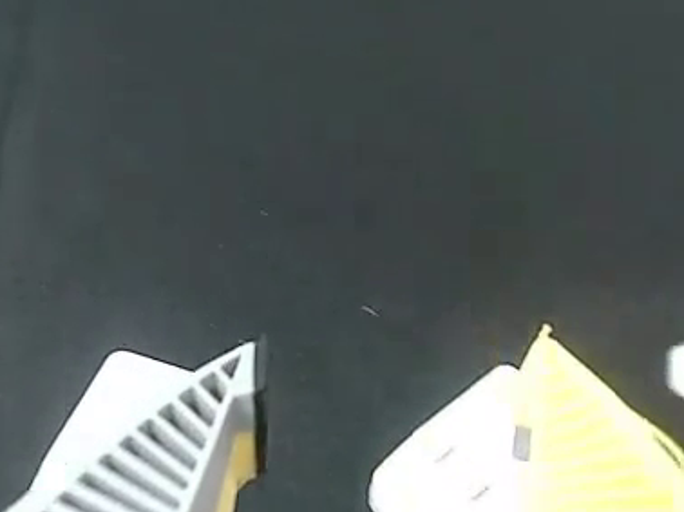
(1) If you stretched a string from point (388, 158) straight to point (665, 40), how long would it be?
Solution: ~0.137 m
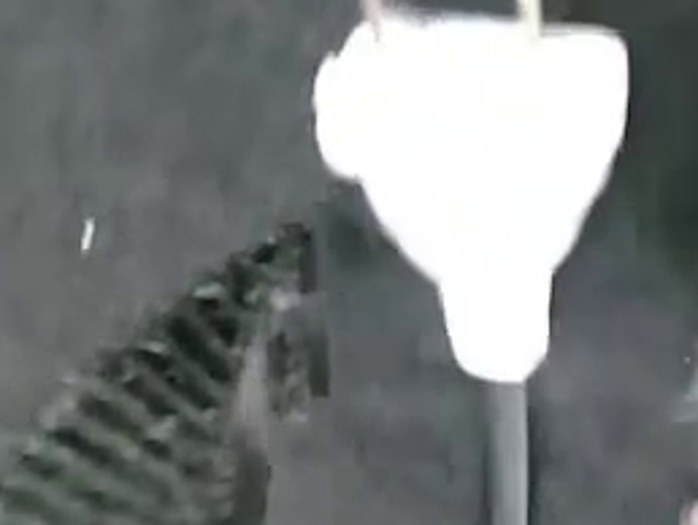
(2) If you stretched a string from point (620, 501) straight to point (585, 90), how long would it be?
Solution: ~0.065 m
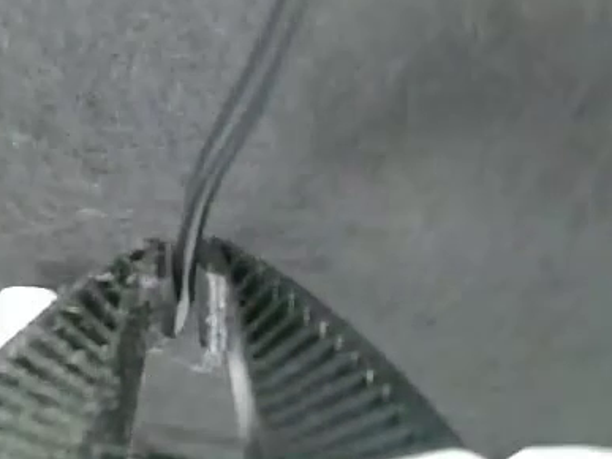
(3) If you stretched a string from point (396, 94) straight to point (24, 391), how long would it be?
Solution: ~0.092 m
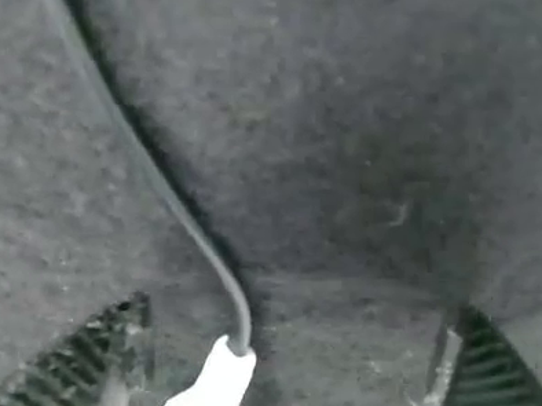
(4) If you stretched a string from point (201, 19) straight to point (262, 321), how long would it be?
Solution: ~0.067 m
